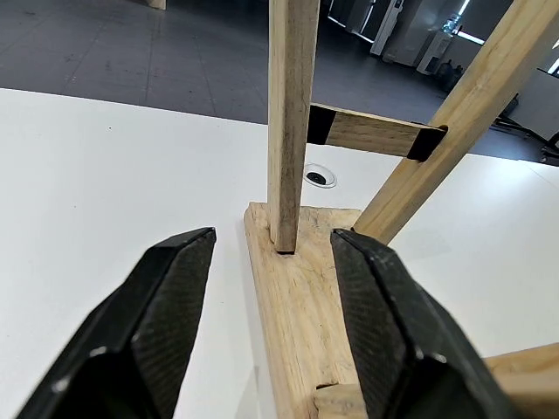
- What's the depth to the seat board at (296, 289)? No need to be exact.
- It's 20 cm away.
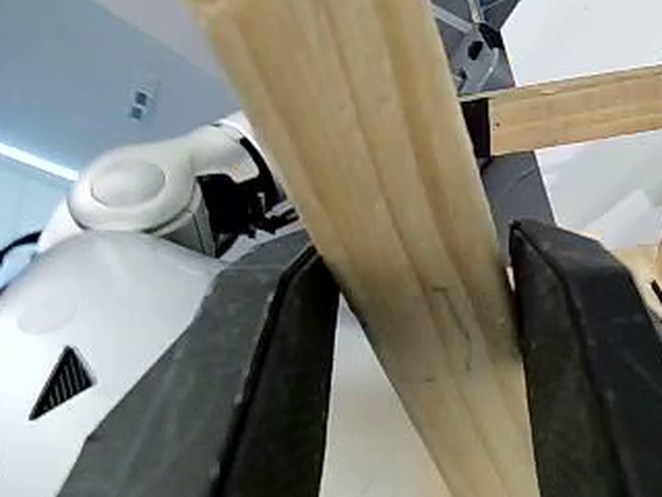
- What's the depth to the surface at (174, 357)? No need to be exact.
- It's 7 cm away.
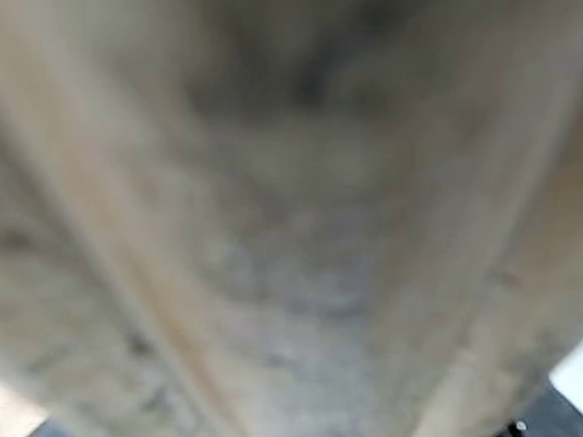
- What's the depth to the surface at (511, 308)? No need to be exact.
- It's 4 cm away.
